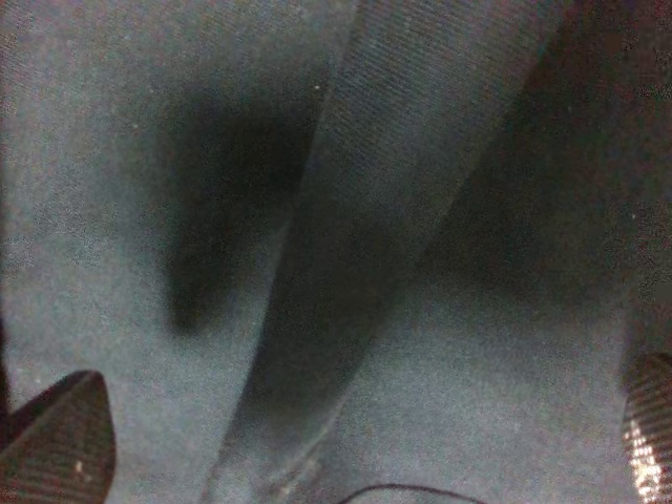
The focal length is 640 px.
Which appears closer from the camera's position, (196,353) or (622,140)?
(622,140)

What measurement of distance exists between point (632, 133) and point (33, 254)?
0.129m

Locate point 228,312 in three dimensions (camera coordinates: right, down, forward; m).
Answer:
(-0.024, 0.015, 0.147)

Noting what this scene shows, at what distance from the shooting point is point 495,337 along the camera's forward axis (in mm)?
137

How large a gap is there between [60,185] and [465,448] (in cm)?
10.9

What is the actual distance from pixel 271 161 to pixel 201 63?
0.076 feet

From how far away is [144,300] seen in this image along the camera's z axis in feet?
0.490

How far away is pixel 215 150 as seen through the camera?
13.2 cm

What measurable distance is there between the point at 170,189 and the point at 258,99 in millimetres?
28

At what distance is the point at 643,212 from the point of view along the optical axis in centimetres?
12.3

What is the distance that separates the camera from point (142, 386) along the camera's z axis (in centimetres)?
16.0

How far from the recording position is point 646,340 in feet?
0.433

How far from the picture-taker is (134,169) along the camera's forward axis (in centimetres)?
13.6

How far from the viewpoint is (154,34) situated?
0.410ft

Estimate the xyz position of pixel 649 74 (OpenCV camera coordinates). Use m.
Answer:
(0.055, -0.031, 0.114)

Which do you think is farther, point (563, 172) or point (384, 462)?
point (384, 462)

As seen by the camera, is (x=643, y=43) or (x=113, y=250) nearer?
(x=643, y=43)

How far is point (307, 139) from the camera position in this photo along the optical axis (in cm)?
12.8

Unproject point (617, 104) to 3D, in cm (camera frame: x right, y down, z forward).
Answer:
(5.1, -2.6, 11.6)

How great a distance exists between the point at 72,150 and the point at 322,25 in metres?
0.060
